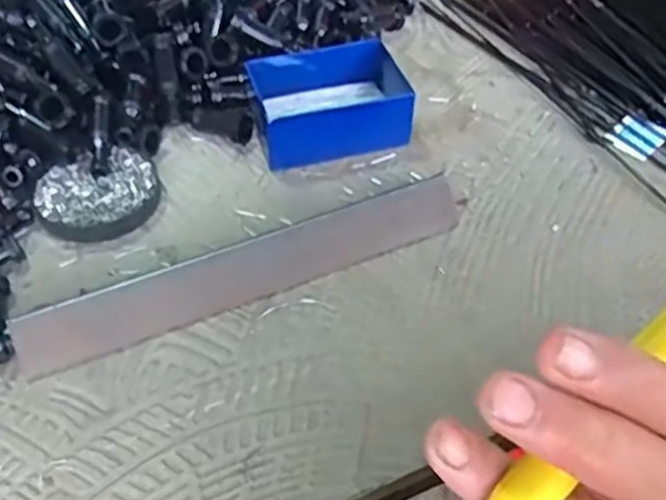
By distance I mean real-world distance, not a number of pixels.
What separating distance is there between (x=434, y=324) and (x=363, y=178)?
139mm

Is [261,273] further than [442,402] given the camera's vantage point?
Yes

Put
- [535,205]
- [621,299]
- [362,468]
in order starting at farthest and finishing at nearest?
[535,205] → [621,299] → [362,468]

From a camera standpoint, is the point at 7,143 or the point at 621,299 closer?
the point at 621,299

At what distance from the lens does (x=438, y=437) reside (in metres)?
0.18

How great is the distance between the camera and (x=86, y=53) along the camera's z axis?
528 mm

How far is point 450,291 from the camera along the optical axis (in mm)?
448

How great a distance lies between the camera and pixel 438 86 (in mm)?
611

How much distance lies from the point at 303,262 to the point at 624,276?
0.20 meters

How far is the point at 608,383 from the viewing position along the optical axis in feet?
0.54

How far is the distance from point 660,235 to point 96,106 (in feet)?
1.32

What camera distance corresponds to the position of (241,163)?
53.3 cm

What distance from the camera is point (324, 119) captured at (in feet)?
1.70

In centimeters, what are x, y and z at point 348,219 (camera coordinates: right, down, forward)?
(1.0, -2.0, 46.2)

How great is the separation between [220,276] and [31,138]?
7.12 inches

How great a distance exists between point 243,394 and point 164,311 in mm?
73

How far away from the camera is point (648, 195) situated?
0.51 meters

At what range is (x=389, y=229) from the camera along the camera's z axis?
0.47 m

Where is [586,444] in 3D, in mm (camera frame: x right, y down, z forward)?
(56, 43, 162)

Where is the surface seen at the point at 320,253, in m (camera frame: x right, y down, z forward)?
(-0.008, 0.002, 0.459)

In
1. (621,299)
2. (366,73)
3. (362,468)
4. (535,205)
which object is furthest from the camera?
(366,73)

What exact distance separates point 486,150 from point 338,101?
12.4cm

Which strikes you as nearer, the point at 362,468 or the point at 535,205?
the point at 362,468
